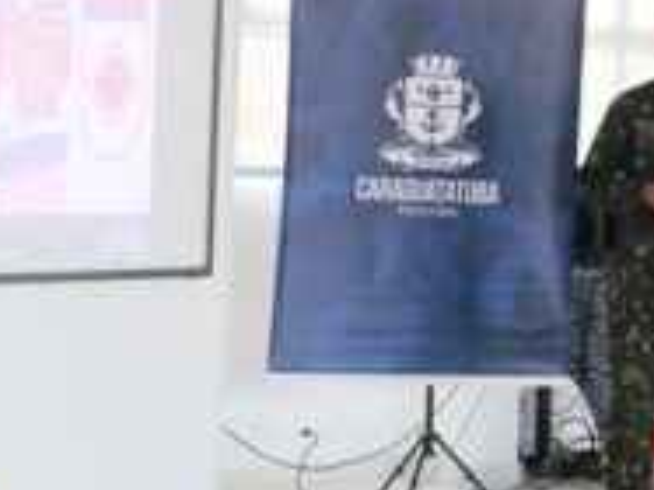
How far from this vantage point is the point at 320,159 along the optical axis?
750 centimetres

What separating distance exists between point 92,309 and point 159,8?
82 centimetres

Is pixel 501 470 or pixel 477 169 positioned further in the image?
pixel 501 470

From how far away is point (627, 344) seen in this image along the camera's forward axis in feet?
24.0

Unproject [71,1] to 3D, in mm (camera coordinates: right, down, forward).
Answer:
(-665, -633, 7114)

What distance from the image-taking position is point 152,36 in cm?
729

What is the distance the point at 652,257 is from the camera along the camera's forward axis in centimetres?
733

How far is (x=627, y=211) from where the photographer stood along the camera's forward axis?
7383 millimetres

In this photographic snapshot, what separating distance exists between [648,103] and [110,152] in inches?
57.8

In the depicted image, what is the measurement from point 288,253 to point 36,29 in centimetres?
97

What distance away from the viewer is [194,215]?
7.45 meters

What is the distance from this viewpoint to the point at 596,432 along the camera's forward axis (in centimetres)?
908

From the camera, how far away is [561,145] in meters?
7.75

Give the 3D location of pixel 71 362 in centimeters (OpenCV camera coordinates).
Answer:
(-68, 31, 726)

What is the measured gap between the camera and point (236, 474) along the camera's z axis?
865cm

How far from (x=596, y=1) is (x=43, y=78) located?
335cm

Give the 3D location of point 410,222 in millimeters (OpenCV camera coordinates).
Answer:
(232, -63, 7605)

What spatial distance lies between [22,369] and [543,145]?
162 cm

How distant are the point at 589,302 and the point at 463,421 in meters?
1.13
